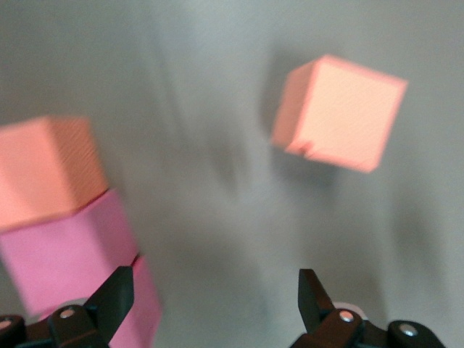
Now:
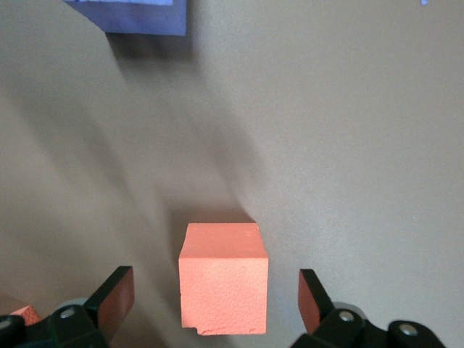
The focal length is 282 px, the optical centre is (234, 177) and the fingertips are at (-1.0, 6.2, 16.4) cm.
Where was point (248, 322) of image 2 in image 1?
[365, 148]
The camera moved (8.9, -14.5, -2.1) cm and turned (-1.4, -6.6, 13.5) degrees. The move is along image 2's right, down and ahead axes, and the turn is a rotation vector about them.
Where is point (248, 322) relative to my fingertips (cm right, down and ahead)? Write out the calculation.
Same point in image 1: (365, 148)
Lens distortion: small
With the camera's turn undone = (365, 148) rotated by (1.4, 6.6, -13.5) degrees = (395, 103)
Shift in y = 103 − 322 = -219 px
Pixels from centre = 103 − 177 = -74 px
Depth = (focal length × move down − pixels from centre × move ahead) / shift = (282 × (-14.5) − (-74) × (-2.1)) / (-219) = (-4089 − 155.4) / (-219) = -4244.4 / (-219) = 19.4 cm
Right of the camera = (x − centre x) × depth / focal length = (248 − 234) × 19.4 / 282 = 1.0 cm
Down from the camera = (y − centre y) × depth / focal length = (322 − 177) × 19.4 / 282 = 10.0 cm
From the fingertips = (right, down, depth) − fingertips = (1.0, 10.0, 19.4) − (-1.0, 6.2, 16.4) = (2.0, 3.8, 3.0) cm
If I closed now, would that point be between the fingertips? no
